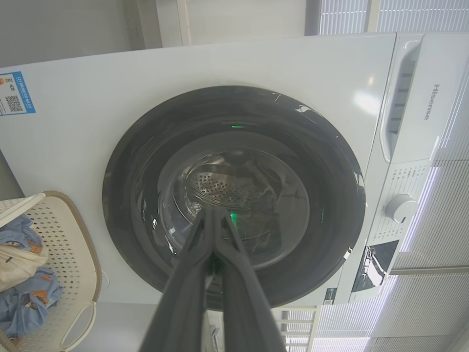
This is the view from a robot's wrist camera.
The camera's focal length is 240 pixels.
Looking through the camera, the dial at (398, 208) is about 455 mm away.
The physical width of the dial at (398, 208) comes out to 54 mm.
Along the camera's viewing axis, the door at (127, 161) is 414 mm out.
